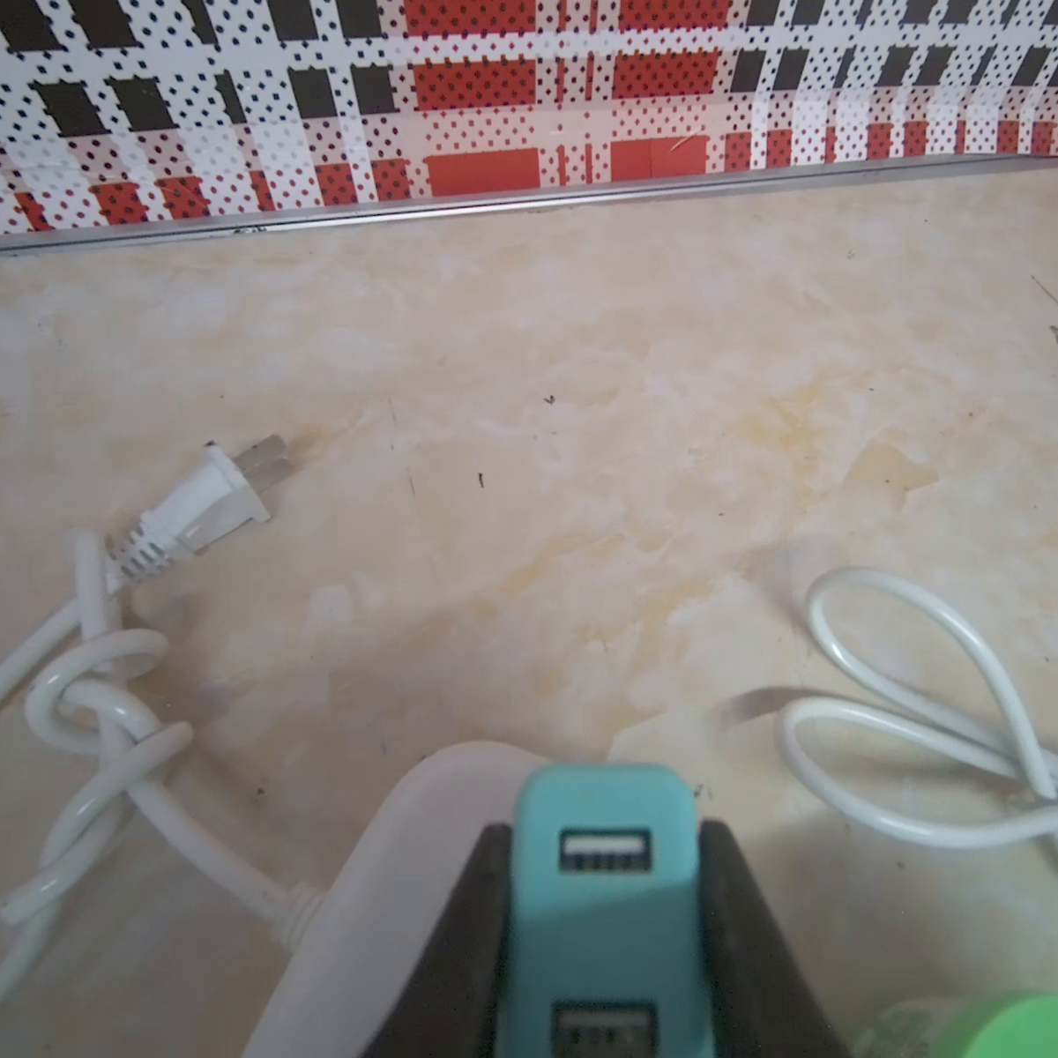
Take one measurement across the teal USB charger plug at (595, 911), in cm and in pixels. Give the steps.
Real span ≈ 2.4 cm
Edge pixels: (510, 911), (699, 911)
Span in pixels = 699 - 510 = 189 px
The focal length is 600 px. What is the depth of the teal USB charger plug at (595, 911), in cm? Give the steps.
Depth = focal length * real span / span in pixels = 600 * 2.4 / 189 = 7.6 cm
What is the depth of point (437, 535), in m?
0.209
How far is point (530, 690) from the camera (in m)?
0.181
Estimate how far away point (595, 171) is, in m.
0.386
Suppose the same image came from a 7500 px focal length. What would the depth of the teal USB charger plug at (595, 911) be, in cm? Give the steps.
Depth = focal length * real span / span in pixels = 7500 * 2.4 / 189 = 95.2 cm
